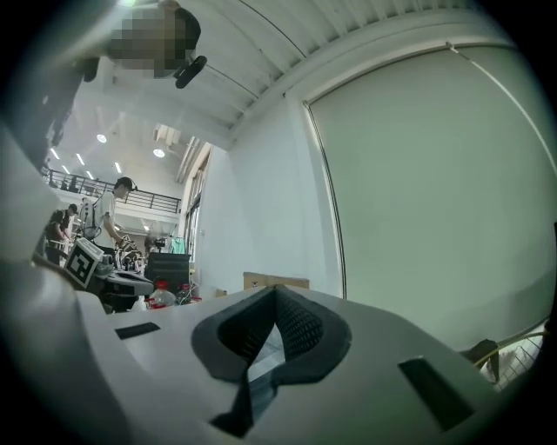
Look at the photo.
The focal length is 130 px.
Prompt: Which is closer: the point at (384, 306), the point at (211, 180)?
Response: The point at (384, 306).

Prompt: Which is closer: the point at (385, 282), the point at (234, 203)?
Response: The point at (385, 282).

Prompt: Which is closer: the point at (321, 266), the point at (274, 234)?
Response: The point at (321, 266).

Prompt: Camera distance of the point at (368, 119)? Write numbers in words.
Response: Sixty-seven centimetres.

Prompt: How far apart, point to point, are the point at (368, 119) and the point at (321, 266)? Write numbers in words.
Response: One hundred two centimetres.

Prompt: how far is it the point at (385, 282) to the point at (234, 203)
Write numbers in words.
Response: One hundred forty-two centimetres.

